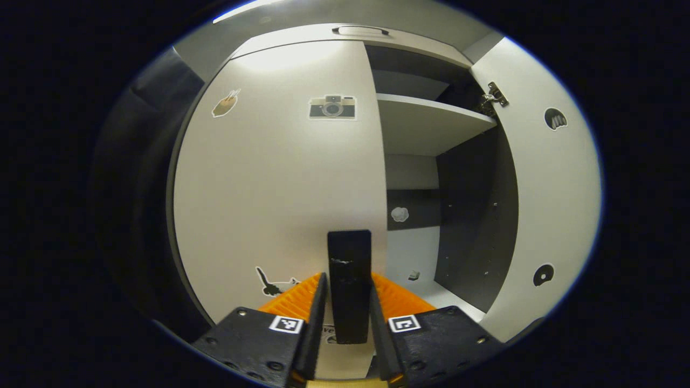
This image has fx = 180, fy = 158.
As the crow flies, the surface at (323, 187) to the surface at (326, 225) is 34 millimetres.
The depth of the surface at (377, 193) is 137 millimetres.
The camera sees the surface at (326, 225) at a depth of 134 millimetres.
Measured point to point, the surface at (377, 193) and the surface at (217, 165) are 157 millimetres apart.
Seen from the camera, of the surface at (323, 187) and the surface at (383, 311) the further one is the surface at (323, 187).
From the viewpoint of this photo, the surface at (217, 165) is 136 millimetres away.
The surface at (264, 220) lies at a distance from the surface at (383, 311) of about 118 millimetres.
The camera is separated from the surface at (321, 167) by 138 millimetres.
